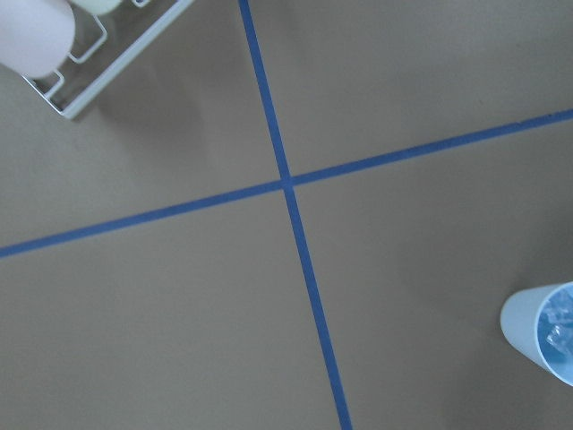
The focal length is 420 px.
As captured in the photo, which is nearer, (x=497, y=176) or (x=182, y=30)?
(x=497, y=176)

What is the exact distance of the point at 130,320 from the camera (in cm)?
40.3

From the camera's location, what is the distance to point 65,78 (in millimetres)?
435

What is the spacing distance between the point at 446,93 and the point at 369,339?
251 millimetres

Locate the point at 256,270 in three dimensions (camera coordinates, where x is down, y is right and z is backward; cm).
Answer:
(5.1, -2.9, -40.2)

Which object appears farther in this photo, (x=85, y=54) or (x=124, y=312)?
(x=85, y=54)

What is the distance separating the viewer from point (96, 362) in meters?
0.401

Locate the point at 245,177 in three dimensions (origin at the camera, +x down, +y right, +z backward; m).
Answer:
(-0.039, -0.041, -0.414)

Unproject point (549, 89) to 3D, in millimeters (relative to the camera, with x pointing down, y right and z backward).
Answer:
(-126, 257, -407)

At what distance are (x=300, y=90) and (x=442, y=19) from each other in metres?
0.162

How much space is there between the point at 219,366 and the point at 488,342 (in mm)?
250

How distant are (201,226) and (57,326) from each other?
6.75 inches

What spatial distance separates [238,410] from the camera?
1.272ft

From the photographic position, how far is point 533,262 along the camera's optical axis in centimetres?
38.8

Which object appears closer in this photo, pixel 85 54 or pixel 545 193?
pixel 545 193

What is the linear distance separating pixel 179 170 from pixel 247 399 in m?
0.231

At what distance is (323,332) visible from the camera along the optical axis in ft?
1.285

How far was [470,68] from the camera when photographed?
16.30 inches

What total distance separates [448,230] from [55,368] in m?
0.402

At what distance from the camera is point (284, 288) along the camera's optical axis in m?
0.399

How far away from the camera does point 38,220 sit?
0.421 m
